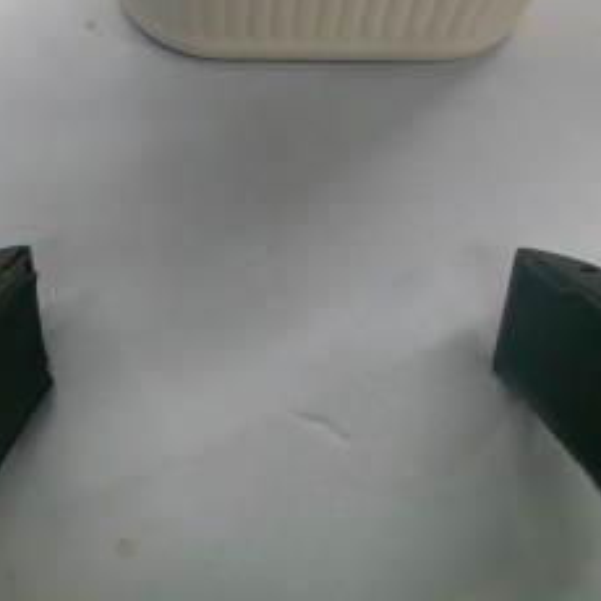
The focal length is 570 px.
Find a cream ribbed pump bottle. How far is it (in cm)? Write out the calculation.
Pixel: (327, 14)
Opposite edges: (129, 16), (521, 16)
Span in pixels = 521 − 129 = 392 px
Actual span ≈ 9.0 cm
Depth = focal length × actual span / span in pixels = 570 × 9.0 / 392 = 13.1 cm
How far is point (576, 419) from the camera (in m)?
0.075
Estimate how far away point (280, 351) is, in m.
0.104
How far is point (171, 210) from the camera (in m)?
0.115
